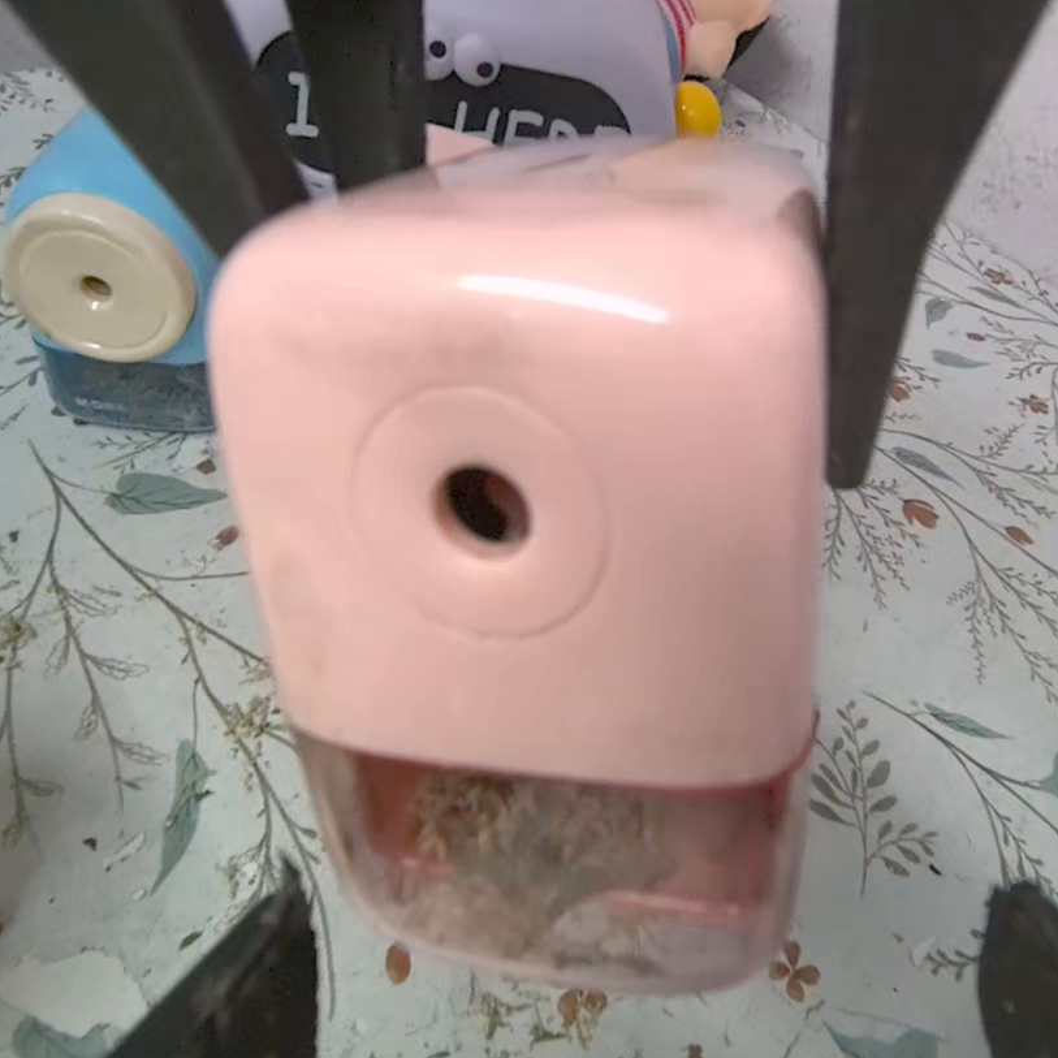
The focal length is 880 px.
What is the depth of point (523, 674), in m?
0.08
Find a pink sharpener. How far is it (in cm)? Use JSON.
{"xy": [522, 345], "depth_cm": 6.9}
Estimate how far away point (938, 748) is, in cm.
27.9
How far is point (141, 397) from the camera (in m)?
0.28
